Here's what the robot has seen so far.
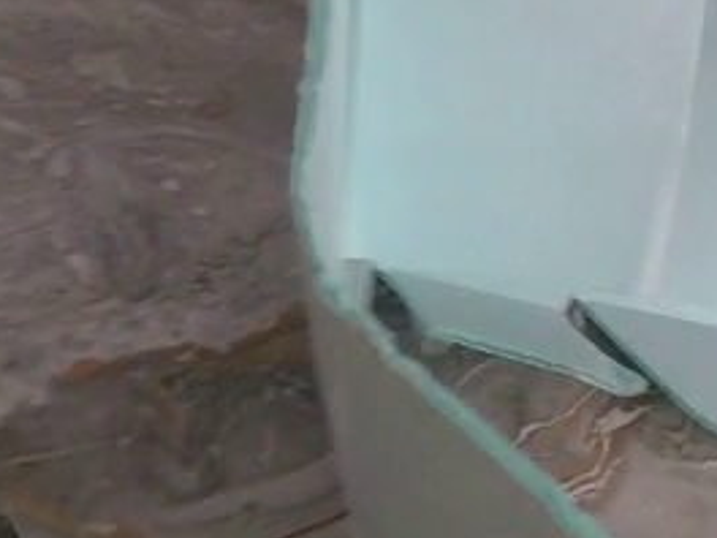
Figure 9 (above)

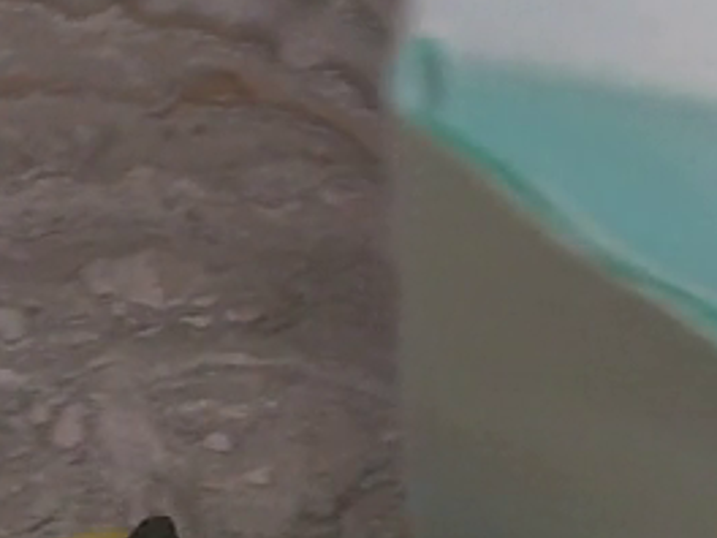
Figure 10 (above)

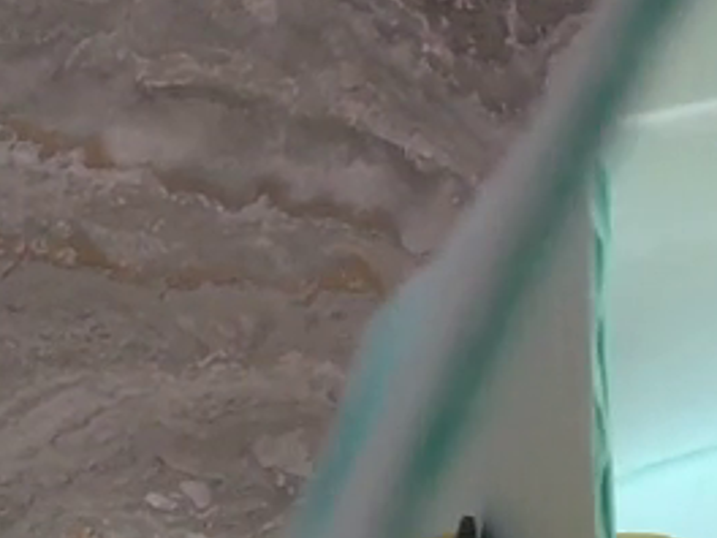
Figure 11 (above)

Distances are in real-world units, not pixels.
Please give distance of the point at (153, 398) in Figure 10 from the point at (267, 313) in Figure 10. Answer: 2 cm
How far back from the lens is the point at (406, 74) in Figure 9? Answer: 11 cm
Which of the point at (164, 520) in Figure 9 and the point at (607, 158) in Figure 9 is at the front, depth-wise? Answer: The point at (607, 158) in Figure 9
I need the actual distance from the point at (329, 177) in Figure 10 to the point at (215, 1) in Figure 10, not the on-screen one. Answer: 4 cm
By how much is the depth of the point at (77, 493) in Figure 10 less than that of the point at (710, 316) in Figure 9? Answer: 7 cm
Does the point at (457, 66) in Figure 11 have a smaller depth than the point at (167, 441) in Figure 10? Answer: No
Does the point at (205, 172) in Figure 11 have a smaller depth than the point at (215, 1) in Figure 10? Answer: No
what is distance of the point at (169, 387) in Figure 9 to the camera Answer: 18 cm
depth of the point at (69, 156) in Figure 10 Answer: 16 cm
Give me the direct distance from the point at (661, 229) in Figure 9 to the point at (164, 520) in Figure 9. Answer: 9 cm
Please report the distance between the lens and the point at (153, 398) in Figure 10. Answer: 15 cm
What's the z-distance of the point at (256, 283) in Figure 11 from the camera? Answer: 20 cm
